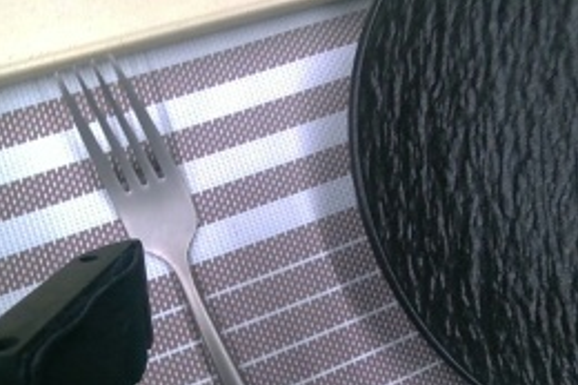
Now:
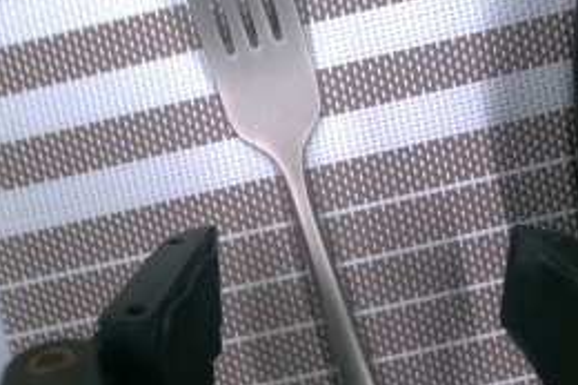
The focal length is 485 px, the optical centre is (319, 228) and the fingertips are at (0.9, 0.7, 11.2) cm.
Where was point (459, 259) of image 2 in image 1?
[310, 314]
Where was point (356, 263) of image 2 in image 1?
[237, 328]
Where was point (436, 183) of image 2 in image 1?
[286, 263]
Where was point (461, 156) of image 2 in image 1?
[301, 242]
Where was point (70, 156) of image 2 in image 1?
[5, 279]
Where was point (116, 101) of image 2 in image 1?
[41, 232]
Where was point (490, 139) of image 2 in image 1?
[319, 228]
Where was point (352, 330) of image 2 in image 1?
[239, 378]
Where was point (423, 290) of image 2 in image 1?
[288, 341]
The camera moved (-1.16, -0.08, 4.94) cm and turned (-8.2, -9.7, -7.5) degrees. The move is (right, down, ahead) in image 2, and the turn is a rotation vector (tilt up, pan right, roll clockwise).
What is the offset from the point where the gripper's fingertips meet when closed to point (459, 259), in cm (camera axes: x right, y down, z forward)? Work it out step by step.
In image 1: (310, 314)
Lens distortion: small
Without the rotation = (310, 314) rotated by (8.2, 9.7, 7.5) degrees = (385, 248)
Disparity in x = 385 − 459 = -74 px
Pixels from centre = 385 − 319 = 66 px
Depth = (focal length × move right − pixels from centre × move ahead) / disparity = (485 × (-1.16) − 66 × 4.94) / (-74) = (-562.6 − 326.04) / (-74) = -888.64 / (-74) = 12.0 cm
Right of the camera = (x − centre x) × depth / focal length = (459 − 319) × 12.0 / 485 = 3.5 cm
Down from the camera = (y − centre y) × depth / focal length = (259 − 228) × 12.0 / 485 = 0.8 cm
Offset = (right, down, depth) − fingertips = (3.5, 0.8, 12.0) − (0.9, 0.7, 11.2) = (2.6, 0.1, 0.8) cm
Between the fingers? maybe
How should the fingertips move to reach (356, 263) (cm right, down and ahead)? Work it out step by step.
In image 1: (237, 328)
Lens distortion: small
Without the rotation = (237, 328) rotated by (8.2, 9.7, 7.5) degrees = (313, 250)
Disparity in x = 313 − 356 = -43 px
Pixels from centre = 313 − 319 = -6 px
Depth = (focal length × move right − pixels from centre × move ahead) / disparity = (485 × (-1.16) − (-6) × 4.94) / (-43) = (-562.6 − (-29.64)) / (-43) = -532.96 / (-43) = 12.4 cm
Right of the camera = (x − centre x) × depth / focal length = (356 − 319) × 12.4 / 485 = 0.9 cm
Down from the camera = (y − centre y) × depth / focal length = (263 − 228) × 12.4 / 485 = 0.9 cm
Offset = (right, down, depth) − fingertips = (0.9, 0.9, 12.4) − (0.9, 0.7, 11.2) = (0.0, 0.2, 1.2) cm
Between the fingers? maybe
